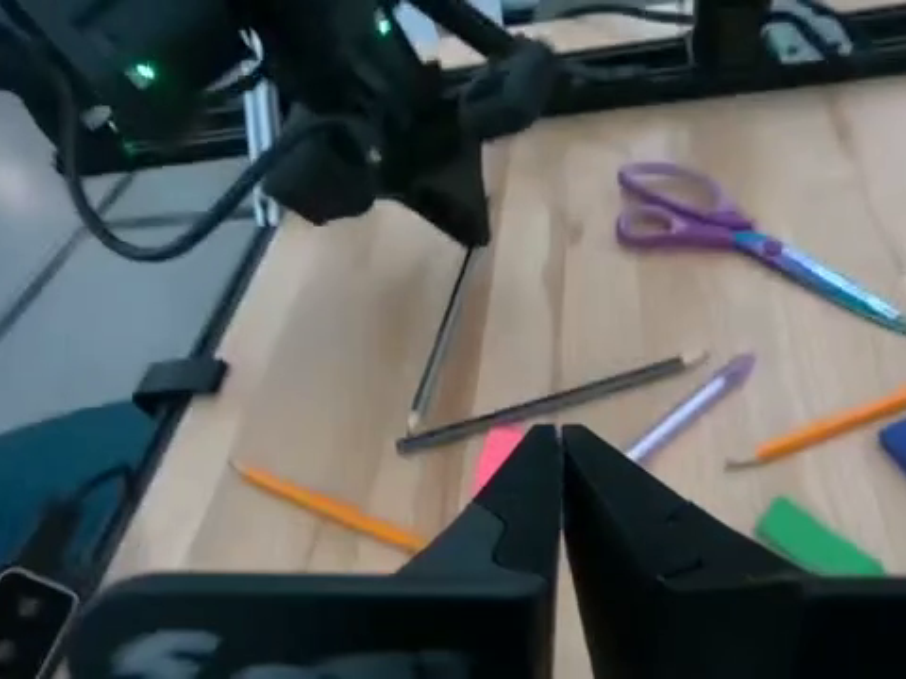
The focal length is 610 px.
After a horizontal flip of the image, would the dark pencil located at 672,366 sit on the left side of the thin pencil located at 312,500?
yes
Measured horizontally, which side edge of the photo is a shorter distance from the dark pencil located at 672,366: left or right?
right
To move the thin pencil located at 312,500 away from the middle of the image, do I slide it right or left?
left
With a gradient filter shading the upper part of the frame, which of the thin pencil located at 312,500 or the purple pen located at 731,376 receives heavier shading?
the purple pen
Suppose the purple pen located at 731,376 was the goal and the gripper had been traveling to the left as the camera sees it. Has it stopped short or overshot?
overshot
